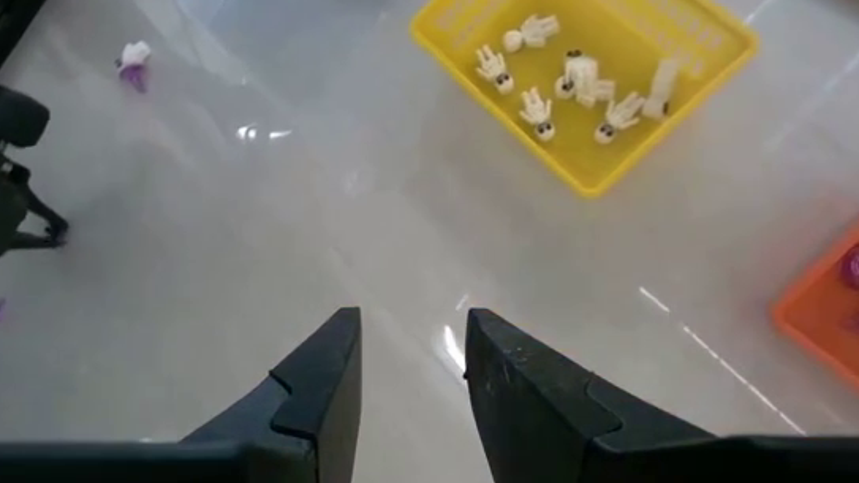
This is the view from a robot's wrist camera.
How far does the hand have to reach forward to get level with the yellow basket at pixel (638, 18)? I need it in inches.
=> Close to 9.3 in.
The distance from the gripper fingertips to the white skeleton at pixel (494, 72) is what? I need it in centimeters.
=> That's about 26.8 cm.
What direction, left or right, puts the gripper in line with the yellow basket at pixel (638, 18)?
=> That's right.
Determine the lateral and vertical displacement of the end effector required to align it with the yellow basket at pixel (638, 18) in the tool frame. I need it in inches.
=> The gripper should go 5.7 in right and 3.1 in up.
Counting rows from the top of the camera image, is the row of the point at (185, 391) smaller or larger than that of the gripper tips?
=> The row number is larger for the point at (185, 391).
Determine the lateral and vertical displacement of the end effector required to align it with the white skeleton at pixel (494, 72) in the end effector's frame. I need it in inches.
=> It's 2.5 in right and 1.8 in up.
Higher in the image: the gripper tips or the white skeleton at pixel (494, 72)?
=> The white skeleton at pixel (494, 72) is higher in the image.
